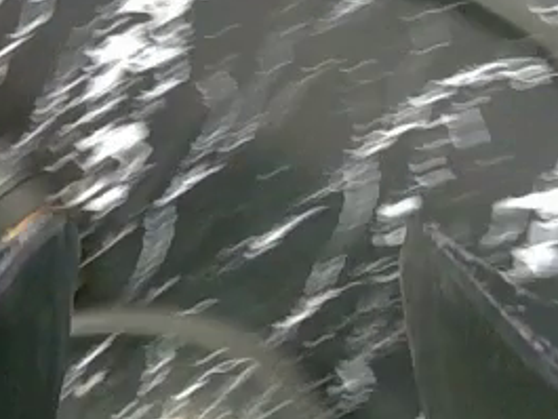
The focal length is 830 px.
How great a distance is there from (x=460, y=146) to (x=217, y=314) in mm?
122

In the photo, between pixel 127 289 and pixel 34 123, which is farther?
pixel 34 123

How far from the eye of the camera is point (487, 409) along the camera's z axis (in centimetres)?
9.7

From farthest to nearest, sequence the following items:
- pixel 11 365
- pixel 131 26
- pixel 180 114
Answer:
pixel 131 26 > pixel 180 114 > pixel 11 365

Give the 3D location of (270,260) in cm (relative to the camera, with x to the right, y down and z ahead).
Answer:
(-0.4, 2.0, 34.5)

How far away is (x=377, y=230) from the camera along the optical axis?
0.34 m

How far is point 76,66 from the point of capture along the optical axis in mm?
410

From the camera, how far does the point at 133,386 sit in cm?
33.8

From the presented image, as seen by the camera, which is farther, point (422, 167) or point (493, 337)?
point (422, 167)

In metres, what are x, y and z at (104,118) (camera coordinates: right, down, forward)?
(-0.084, -0.044, 0.393)

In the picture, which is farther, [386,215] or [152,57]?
[152,57]

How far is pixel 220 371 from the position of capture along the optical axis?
0.33 m

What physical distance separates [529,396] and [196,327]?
269 millimetres

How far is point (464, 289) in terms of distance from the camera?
0.357ft

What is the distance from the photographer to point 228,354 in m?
0.33

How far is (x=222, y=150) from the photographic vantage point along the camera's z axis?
1.218 ft

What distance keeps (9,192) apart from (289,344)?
0.14 meters

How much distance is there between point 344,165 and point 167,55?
0.358 feet

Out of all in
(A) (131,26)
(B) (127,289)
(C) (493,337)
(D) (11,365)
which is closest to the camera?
(C) (493,337)

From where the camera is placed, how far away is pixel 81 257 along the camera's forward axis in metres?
0.37

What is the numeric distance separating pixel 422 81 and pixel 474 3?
46 millimetres

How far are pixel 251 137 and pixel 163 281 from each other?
0.244 ft

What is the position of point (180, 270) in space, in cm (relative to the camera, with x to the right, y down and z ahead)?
(-4.2, 2.5, 35.3)
